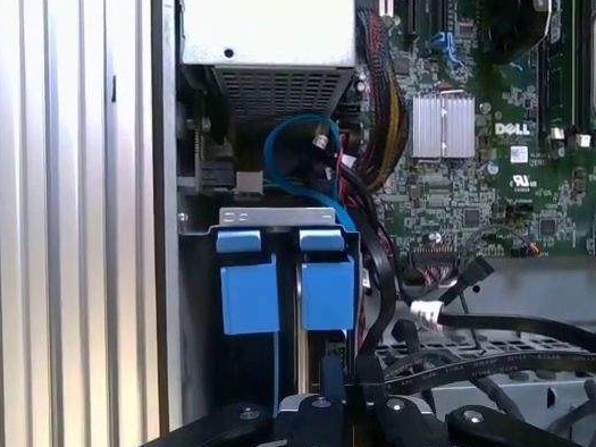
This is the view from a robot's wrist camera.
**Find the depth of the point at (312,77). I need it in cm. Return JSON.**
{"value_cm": 17.2}

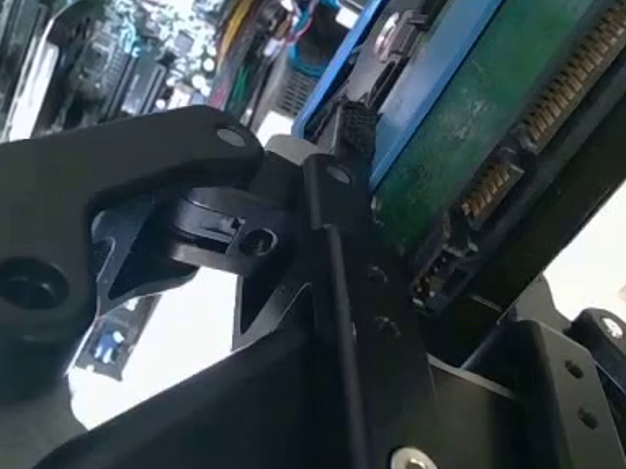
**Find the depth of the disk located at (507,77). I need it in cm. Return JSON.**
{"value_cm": 10.2}

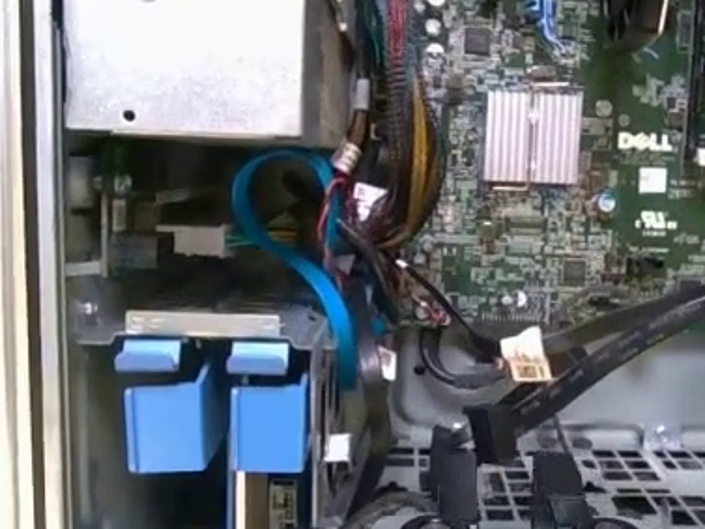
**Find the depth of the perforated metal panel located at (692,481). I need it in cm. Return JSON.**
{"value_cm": 32.0}

